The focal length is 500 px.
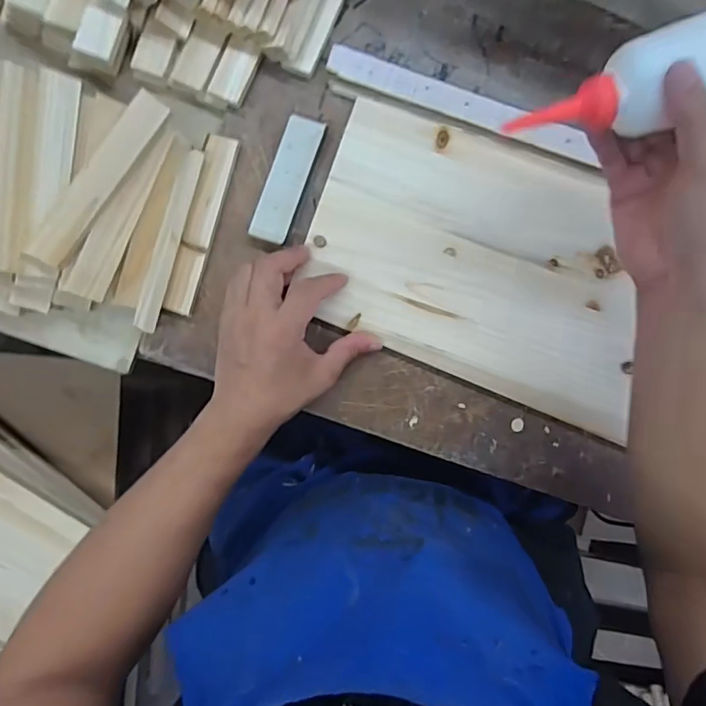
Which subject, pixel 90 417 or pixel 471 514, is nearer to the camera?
pixel 471 514

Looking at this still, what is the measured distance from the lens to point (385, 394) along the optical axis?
1.513 ft

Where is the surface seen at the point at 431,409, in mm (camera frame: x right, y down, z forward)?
(74, 53, 463)

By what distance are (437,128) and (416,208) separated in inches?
2.82

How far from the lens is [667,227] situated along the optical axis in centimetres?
31.3

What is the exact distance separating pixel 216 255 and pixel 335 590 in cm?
29.6

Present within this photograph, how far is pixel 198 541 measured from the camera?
0.40m

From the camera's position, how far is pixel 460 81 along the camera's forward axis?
0.46 meters

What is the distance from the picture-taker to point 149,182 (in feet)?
1.45

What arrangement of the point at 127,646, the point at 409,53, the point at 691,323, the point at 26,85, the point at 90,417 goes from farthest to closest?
the point at 90,417, the point at 409,53, the point at 26,85, the point at 127,646, the point at 691,323

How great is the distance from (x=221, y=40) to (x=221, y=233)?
0.17m

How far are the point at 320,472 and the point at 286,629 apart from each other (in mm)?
244

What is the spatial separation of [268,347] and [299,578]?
0.17 m

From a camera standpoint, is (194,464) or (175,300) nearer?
(194,464)

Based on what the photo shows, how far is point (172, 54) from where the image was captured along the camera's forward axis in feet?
1.49

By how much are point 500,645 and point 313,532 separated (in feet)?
0.57

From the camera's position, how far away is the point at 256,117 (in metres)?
0.46

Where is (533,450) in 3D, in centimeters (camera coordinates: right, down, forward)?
(17.2, 9.3, 46.3)

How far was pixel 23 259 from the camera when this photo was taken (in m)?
0.42

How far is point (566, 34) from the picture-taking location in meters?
0.46

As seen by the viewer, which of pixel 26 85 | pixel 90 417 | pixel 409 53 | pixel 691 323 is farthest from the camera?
pixel 90 417

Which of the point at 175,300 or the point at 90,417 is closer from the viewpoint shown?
the point at 175,300

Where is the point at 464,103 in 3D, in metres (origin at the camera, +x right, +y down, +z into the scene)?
(0.101, -0.223, 0.447)
